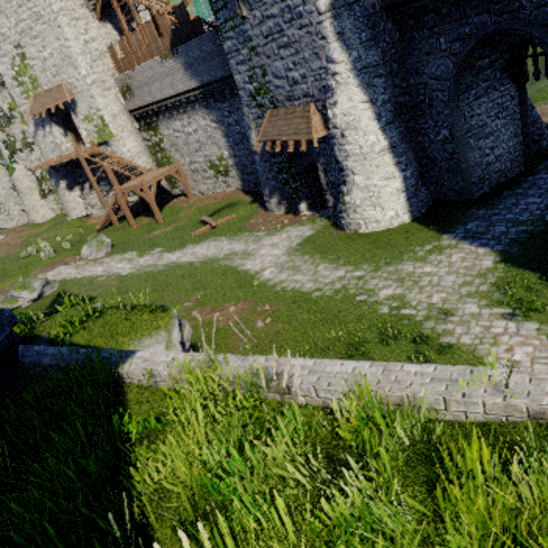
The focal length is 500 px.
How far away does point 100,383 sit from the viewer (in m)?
7.34

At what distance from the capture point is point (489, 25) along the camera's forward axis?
17.8 m

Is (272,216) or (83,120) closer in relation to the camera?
(272,216)

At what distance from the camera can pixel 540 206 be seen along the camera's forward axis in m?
19.5

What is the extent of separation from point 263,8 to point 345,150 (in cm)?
754

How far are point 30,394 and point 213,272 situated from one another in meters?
17.7

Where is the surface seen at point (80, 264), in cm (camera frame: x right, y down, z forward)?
(-1343, -54, 3503)

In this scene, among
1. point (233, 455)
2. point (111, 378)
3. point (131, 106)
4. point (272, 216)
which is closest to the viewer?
point (233, 455)

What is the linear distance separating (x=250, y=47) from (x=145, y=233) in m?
15.6

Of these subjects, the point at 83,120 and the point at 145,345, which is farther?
the point at 83,120

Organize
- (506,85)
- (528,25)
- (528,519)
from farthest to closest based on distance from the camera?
(506,85), (528,25), (528,519)

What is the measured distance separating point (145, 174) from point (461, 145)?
25.8 meters

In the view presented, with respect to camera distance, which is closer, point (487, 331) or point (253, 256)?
point (487, 331)

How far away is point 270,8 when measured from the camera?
22654 millimetres

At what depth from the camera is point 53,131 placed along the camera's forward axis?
4319cm

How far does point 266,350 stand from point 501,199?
491 inches

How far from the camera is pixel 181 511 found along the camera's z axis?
4.54m

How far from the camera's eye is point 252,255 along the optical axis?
25.3 meters

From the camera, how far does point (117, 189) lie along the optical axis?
1467 inches

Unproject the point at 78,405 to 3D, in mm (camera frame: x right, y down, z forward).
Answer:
(-2670, 1815, 6777)

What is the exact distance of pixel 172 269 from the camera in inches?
1081

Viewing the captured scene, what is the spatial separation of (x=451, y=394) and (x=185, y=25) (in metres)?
33.6

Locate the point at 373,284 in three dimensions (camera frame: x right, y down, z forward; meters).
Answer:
(3.65, 0.45, 18.16)
